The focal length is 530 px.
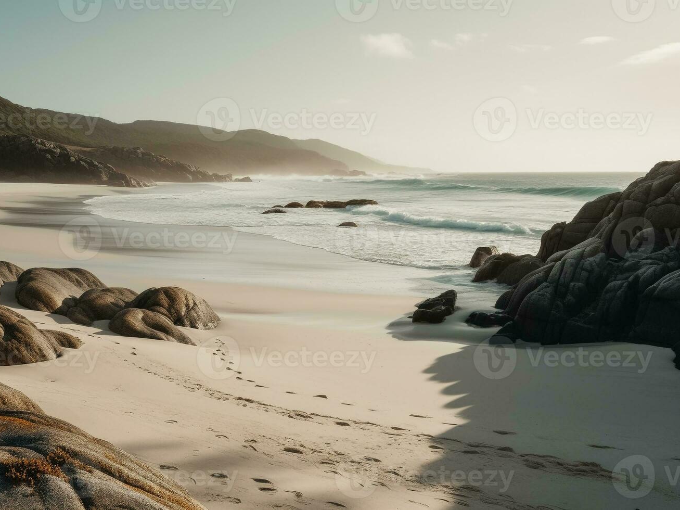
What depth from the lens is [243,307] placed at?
11.8 m

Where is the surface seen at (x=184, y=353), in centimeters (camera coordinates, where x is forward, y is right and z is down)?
(770, -231, 146)

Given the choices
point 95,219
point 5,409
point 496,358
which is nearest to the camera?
point 5,409

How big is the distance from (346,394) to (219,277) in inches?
326

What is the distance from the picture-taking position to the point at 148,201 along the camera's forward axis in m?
42.5

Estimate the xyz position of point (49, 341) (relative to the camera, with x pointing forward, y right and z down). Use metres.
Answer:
(6.33, -3.59, 1.06)

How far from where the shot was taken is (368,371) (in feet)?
26.9

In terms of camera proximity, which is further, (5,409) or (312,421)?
(312,421)

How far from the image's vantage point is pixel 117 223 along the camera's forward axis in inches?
1010

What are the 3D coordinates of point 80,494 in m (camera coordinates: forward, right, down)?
(2.36, -1.19, 1.10)

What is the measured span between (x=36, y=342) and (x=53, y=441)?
3993mm

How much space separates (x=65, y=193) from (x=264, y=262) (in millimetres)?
37253

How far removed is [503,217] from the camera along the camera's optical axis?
115 ft

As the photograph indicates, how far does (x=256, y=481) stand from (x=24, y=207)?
32610 mm

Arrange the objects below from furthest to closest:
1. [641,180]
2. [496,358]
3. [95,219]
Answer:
[95,219] → [641,180] → [496,358]

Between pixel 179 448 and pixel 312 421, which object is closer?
pixel 179 448

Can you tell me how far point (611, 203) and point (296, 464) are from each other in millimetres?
12813

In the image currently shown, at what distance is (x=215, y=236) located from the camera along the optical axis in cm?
2302

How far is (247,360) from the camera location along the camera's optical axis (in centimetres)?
823

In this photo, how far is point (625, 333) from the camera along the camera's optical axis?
9.69 m

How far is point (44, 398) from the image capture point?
15.8 feet

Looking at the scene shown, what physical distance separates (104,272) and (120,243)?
6.10 metres

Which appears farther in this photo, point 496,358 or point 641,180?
point 641,180
